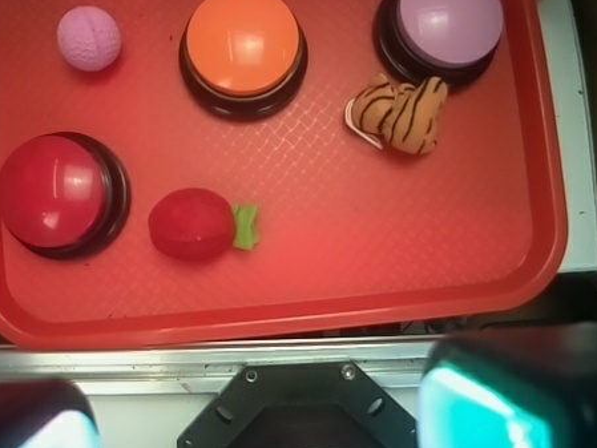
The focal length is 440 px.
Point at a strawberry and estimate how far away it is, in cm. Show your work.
Location: (193, 225)
Endpoints: (148, 224), (253, 224)
Size in the image = 253 - 148 = 105 px
True size ≈ 6.6 cm
Depth = focal length · true size / size in the image = 440 · 6.6 / 105 = 27.7 cm
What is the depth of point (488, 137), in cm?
30.6
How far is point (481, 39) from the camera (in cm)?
27.2
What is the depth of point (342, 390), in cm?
27.0
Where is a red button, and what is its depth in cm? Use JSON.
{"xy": [56, 194], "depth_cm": 26.3}
